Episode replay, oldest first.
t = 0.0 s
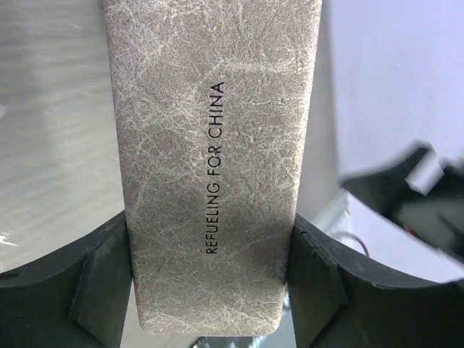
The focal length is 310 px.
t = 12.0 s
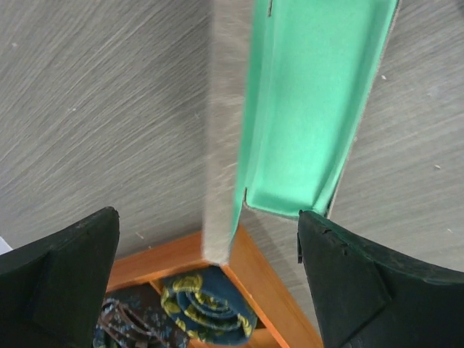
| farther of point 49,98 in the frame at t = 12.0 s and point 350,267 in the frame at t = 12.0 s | point 49,98 in the frame at t = 12.0 s |
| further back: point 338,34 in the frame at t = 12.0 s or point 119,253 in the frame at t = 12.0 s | point 119,253 in the frame at t = 12.0 s |
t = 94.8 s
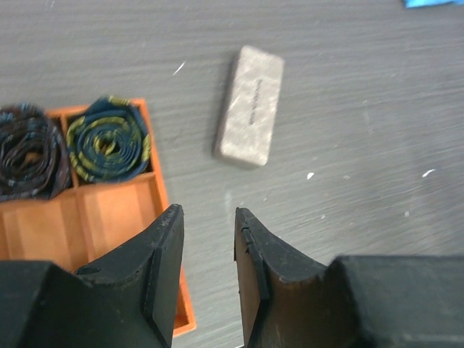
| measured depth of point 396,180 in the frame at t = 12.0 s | 0.223 metres |
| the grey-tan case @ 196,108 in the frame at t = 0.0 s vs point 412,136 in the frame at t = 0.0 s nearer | the grey-tan case @ 196,108 in the frame at t = 0.0 s |
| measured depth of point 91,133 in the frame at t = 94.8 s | 0.331 metres |
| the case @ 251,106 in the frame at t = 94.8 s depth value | 0.416 metres |
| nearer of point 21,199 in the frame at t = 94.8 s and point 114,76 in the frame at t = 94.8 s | point 21,199 in the frame at t = 94.8 s |
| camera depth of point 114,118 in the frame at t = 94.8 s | 0.336 metres |
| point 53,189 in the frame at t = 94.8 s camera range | 0.284 metres |
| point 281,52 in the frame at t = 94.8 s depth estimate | 0.490 metres |
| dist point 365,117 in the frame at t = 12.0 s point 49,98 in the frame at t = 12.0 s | 0.266 metres |
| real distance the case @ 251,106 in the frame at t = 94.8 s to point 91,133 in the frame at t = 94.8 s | 0.202 metres |
